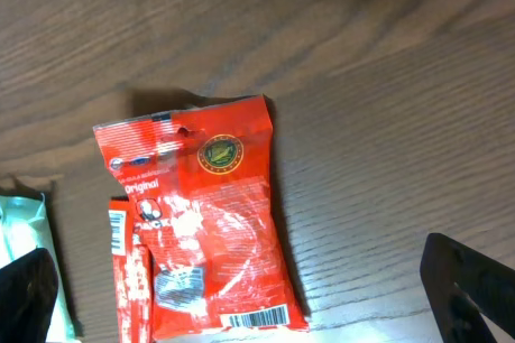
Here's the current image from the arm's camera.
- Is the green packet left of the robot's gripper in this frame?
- Yes
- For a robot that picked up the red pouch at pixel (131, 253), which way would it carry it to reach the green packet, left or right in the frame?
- Left
